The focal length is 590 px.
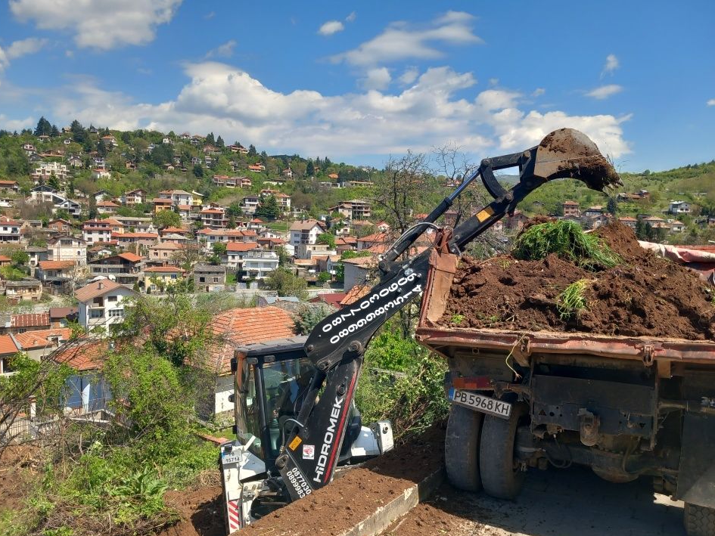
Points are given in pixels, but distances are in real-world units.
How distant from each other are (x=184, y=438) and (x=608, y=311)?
1069 cm

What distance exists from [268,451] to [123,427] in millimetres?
8233

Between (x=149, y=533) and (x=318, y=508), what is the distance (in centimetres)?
249

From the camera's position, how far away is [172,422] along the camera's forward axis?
12.8 m

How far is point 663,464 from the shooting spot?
14.8 ft

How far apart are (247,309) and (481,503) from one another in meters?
20.3

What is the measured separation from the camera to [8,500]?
21.8 ft

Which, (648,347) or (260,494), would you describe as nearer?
(648,347)

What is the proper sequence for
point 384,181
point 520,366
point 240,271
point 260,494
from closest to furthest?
point 520,366 → point 260,494 → point 384,181 → point 240,271

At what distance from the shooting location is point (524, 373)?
483cm

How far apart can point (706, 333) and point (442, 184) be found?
11301 millimetres

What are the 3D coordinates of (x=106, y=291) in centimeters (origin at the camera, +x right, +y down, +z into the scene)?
(-2212, 207, 5194)

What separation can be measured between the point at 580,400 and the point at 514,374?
1.88 feet

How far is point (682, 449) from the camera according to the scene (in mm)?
4255

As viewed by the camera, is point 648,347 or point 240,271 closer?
point 648,347

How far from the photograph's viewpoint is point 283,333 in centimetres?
2371

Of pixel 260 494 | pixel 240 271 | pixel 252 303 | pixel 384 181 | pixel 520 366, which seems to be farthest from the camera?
pixel 240 271

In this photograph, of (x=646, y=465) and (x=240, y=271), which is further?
(x=240, y=271)

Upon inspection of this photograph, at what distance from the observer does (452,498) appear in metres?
5.35

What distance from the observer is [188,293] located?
19381 millimetres

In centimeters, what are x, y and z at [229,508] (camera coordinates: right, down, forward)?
(-123, 231, 562)

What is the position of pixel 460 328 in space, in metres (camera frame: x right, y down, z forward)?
(0.87, 0.51, 4.97)

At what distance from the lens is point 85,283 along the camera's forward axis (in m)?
70.6
